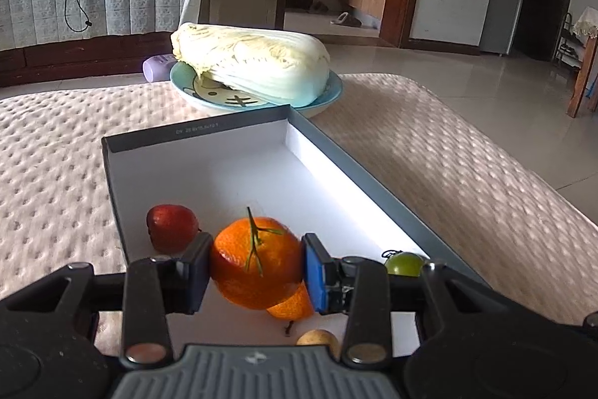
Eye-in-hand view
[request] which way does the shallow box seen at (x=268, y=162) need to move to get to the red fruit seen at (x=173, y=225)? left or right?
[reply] left
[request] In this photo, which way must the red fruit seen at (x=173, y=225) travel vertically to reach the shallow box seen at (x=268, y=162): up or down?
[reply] up
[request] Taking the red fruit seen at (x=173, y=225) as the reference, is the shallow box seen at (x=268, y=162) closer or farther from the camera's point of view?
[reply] farther
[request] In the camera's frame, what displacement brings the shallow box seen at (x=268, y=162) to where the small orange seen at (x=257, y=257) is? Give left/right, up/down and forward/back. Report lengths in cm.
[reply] 1.0 to the left, 2.9 down, 21.0 back
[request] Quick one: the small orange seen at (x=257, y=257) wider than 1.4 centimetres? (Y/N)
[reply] Y
